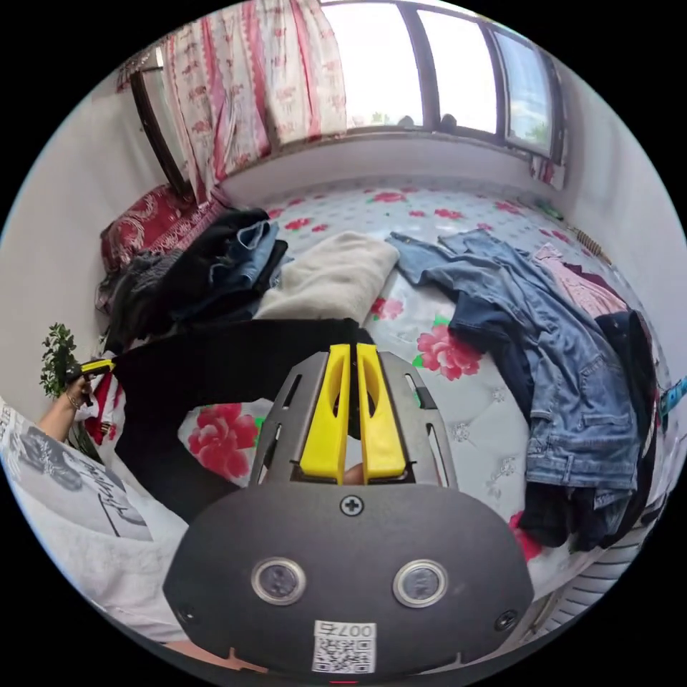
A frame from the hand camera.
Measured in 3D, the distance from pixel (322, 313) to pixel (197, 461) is 447 mm.
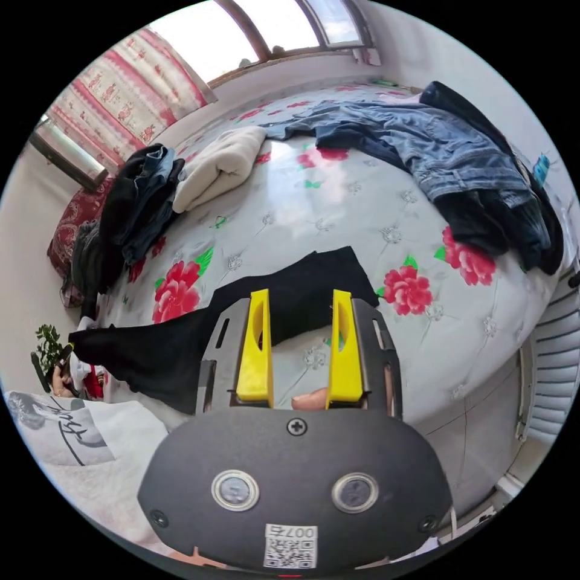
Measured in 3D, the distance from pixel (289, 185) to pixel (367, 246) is 248 mm.
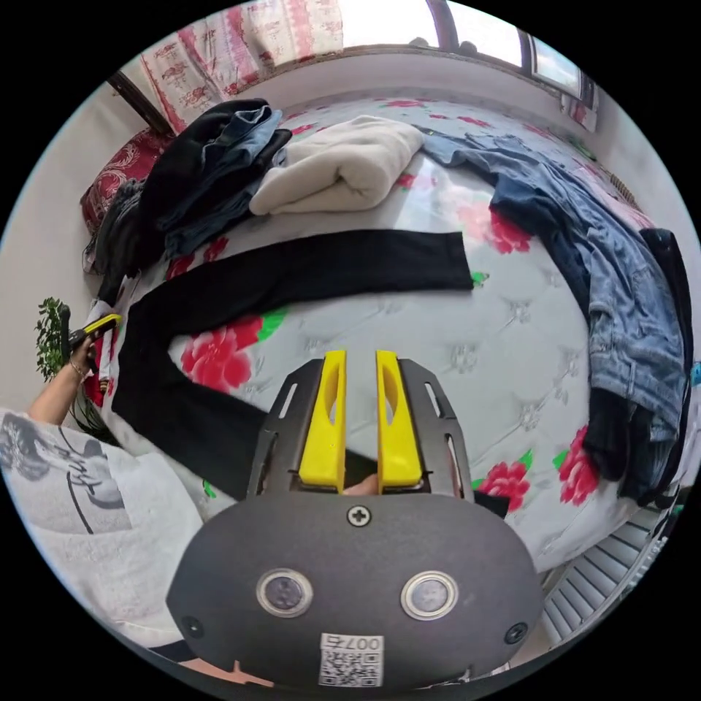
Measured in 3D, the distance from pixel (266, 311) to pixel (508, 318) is 370 mm.
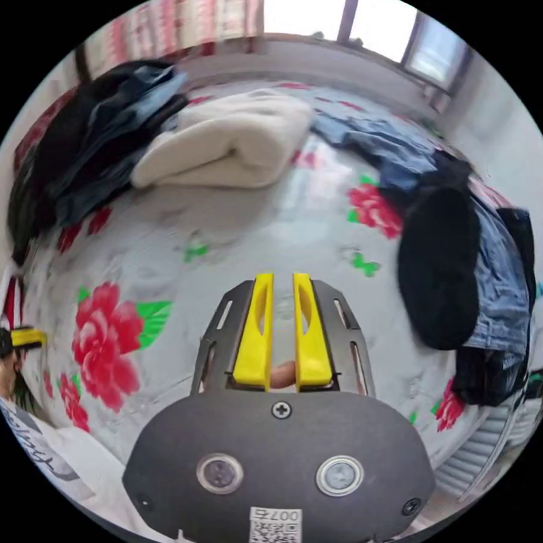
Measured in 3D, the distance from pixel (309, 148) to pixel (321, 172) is 96 mm.
